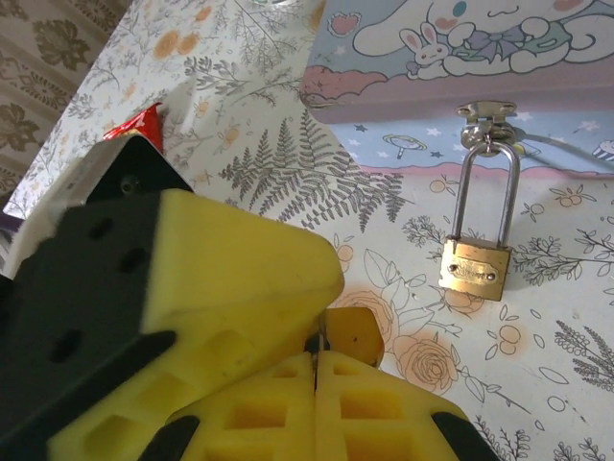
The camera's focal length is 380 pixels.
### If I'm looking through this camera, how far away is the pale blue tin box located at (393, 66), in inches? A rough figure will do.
7 in

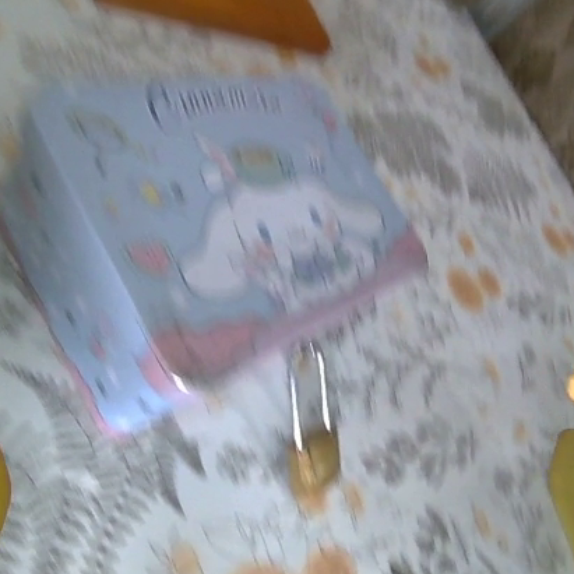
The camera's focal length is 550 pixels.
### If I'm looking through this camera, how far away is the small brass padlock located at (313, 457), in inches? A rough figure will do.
10 in

